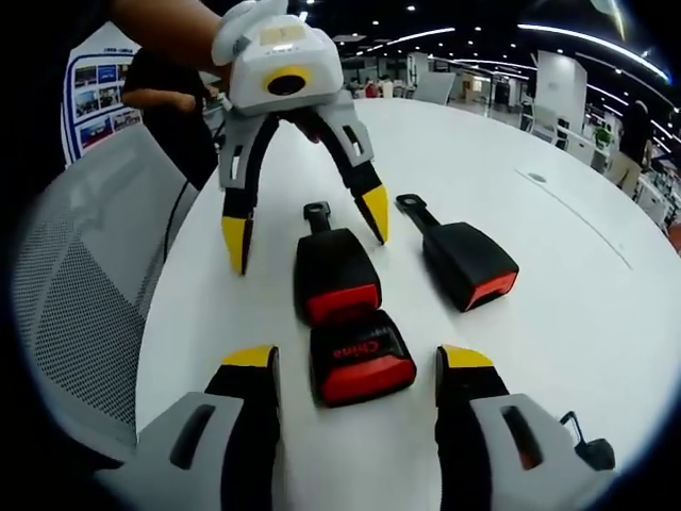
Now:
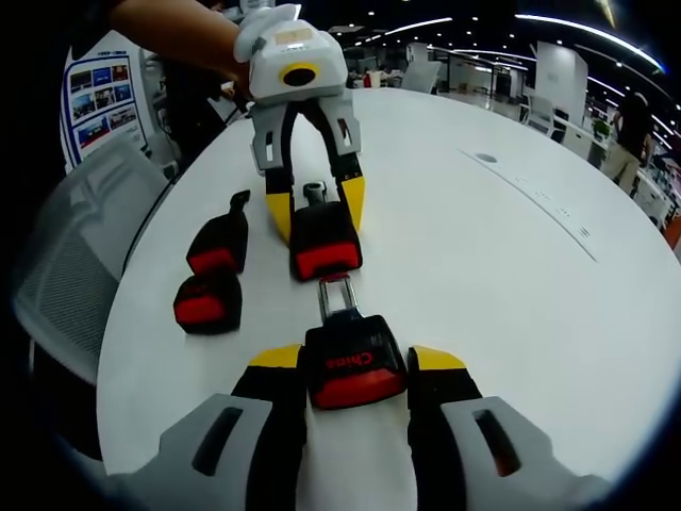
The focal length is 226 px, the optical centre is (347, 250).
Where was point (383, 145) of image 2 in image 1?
[447, 161]
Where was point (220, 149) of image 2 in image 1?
hidden
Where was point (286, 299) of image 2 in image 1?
[455, 331]
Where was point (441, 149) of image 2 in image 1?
[497, 169]
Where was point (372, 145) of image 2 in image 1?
[437, 161]
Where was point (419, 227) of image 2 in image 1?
[524, 249]
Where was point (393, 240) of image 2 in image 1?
hidden
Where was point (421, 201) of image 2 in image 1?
[514, 224]
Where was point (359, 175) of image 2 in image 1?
moved
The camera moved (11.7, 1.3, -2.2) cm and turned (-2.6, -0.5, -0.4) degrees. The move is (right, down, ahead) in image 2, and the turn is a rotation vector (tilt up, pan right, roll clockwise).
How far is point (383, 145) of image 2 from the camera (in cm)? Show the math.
Match in image 1: (447, 161)
Lens distortion: too large to triangulate
Depth by eye ≈ 36.3 cm
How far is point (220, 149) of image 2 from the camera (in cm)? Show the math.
Match in image 1: hidden, so can't triangulate
Depth by eye ≈ 50.1 cm
